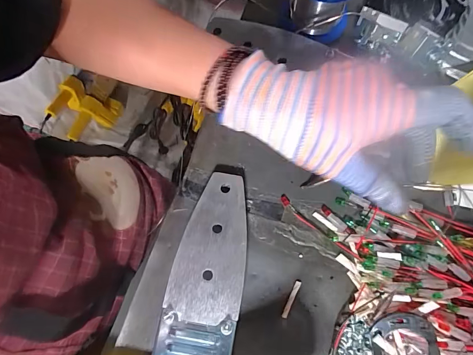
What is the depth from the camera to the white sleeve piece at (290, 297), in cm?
27.1
